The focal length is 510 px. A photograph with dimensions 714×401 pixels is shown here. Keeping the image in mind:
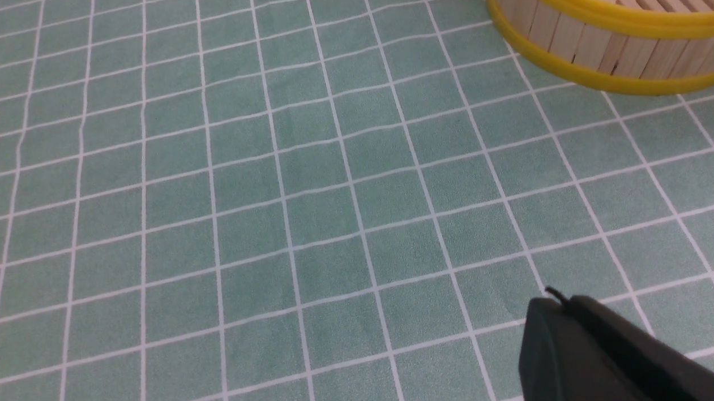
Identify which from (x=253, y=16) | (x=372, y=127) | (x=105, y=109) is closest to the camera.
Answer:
(x=372, y=127)

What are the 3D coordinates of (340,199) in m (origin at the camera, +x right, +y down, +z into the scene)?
(-0.011, -0.001, 0.349)

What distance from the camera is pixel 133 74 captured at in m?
0.434

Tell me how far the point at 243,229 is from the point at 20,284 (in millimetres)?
154

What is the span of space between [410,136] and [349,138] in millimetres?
44

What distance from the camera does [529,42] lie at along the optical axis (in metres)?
0.379

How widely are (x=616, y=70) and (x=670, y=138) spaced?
0.058 metres

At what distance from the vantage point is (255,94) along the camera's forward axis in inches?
16.02

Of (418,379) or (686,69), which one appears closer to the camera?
(418,379)

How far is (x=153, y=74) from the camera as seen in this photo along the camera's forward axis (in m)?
0.432

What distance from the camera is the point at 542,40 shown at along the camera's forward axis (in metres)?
0.368

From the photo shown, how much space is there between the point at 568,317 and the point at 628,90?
31.2cm

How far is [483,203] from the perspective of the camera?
333mm

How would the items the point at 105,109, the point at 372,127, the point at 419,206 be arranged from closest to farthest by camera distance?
the point at 419,206 < the point at 372,127 < the point at 105,109

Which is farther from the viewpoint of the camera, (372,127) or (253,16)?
(253,16)

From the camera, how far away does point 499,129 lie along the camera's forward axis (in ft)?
1.185

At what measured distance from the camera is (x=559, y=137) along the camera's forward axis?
35.2 centimetres

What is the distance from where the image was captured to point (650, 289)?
29.3 cm

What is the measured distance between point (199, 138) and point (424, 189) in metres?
0.177

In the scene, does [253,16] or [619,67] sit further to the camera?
[253,16]

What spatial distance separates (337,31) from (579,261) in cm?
26.4

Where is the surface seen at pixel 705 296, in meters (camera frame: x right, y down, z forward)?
(0.197, 0.055, 0.288)

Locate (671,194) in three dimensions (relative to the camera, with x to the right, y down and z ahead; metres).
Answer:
(0.197, -0.004, 0.321)
